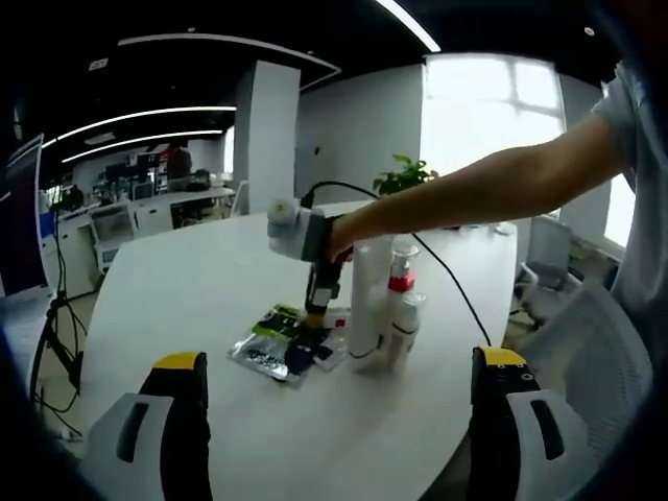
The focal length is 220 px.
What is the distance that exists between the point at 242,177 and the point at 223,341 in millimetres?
2861

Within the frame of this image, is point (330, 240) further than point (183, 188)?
No

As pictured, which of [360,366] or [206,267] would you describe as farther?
[206,267]

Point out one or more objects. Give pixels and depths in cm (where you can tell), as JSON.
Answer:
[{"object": "short white bottle", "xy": [408, 325], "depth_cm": 23.5}, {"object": "chair", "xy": [585, 355]}, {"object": "black cable", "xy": [456, 282]}, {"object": "sachets", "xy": [279, 350], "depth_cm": 29.1}, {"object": "tall white bottle", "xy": [367, 303], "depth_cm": 22.8}, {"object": "red-collared spray bottle", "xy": [401, 280], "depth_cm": 25.5}]

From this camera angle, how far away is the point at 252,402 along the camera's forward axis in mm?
207

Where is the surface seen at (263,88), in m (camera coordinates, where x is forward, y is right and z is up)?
(2.220, -0.990, 2.143)

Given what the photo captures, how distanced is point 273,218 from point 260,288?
0.256 metres

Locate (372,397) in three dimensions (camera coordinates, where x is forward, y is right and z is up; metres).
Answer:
(0.231, 0.042, -0.182)

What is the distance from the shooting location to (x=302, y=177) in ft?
12.346

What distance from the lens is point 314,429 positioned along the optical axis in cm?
18.4

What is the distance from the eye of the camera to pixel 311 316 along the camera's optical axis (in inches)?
12.21

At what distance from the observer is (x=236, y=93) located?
244.4cm

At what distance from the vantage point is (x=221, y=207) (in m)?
2.955

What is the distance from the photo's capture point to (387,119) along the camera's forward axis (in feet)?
8.154

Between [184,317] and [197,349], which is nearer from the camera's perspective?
[197,349]

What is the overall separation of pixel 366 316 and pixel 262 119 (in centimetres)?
299.7

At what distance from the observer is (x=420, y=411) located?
0.203 meters

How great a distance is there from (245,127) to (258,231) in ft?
7.790
